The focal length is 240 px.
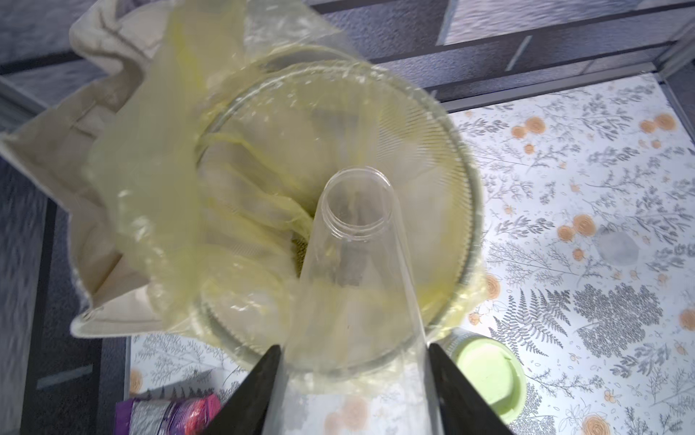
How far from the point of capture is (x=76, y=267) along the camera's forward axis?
173 millimetres

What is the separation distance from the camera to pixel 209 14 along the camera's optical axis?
0.148 meters

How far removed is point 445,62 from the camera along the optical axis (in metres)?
0.449

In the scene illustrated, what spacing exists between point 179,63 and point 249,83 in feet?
0.200

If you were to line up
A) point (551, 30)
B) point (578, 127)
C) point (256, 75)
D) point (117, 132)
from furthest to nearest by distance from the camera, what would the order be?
point (578, 127) > point (551, 30) > point (256, 75) > point (117, 132)

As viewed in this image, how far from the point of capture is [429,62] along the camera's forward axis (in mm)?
441

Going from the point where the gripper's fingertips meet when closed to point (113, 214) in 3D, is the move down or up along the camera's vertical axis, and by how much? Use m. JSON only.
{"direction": "up", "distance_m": 0.051}

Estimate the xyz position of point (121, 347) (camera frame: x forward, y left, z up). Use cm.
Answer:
(40.8, 38.7, -20.6)

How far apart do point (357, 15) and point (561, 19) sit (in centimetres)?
36.6

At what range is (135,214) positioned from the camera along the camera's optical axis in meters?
0.121

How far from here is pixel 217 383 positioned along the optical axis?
393 mm

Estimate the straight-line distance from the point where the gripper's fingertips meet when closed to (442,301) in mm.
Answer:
99

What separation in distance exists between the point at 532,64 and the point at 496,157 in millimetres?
200

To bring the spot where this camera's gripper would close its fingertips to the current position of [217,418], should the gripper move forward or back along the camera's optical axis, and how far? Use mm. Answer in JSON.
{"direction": "back", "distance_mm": 33}

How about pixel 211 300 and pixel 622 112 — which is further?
pixel 622 112

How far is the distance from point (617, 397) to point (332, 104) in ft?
1.918

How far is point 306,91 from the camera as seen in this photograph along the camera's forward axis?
22.4 cm

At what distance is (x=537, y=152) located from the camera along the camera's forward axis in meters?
0.488

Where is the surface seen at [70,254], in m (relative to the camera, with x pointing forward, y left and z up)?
(0.173, 0.200, -0.025)

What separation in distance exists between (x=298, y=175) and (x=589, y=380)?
0.537 m

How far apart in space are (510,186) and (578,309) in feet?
0.735

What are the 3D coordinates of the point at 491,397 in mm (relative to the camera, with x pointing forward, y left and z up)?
(268, -154, -187)

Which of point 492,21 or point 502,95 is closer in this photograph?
point 492,21

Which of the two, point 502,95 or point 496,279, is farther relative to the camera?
point 502,95

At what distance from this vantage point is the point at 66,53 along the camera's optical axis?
30.5 cm

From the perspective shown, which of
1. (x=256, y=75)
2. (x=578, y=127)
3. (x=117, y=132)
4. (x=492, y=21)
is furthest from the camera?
(x=578, y=127)

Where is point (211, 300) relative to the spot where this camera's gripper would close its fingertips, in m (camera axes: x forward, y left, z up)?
(0.069, 0.094, -0.003)
